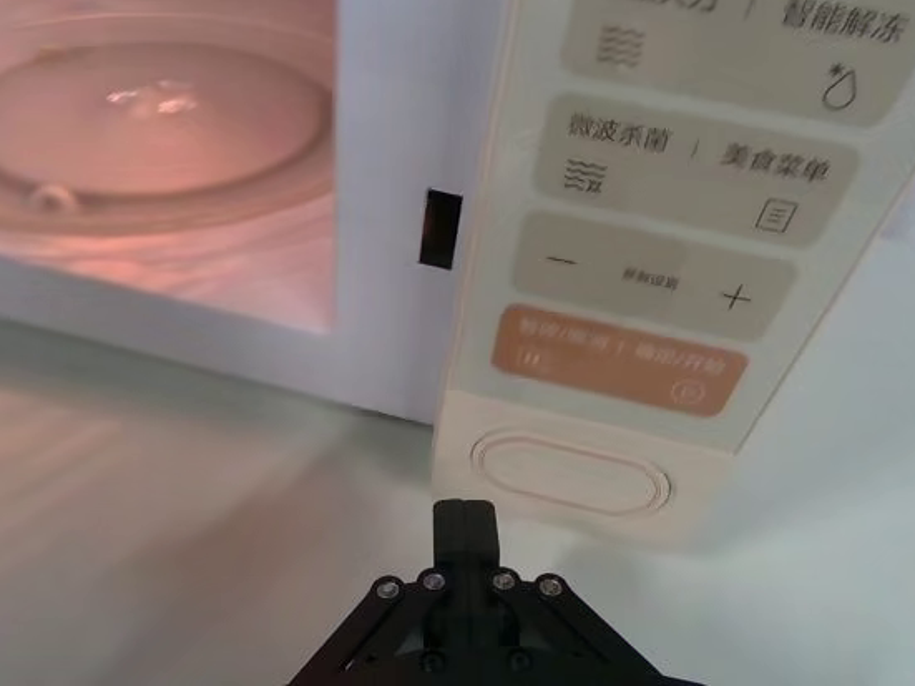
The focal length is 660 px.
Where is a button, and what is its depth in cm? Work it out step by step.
Position in the image: (577, 472)
Edge pixels: (473, 450), (662, 500)
Size in pixels = √((662 - 473)² + (500 - 450)²) = 196 px
Real size ≈ 5.6 cm
Distance = focal length × real size / size in pixels = 660 × 5.6 / 196 = 18.9 cm
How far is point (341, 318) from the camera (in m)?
0.207
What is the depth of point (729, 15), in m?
0.109
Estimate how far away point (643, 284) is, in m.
0.144
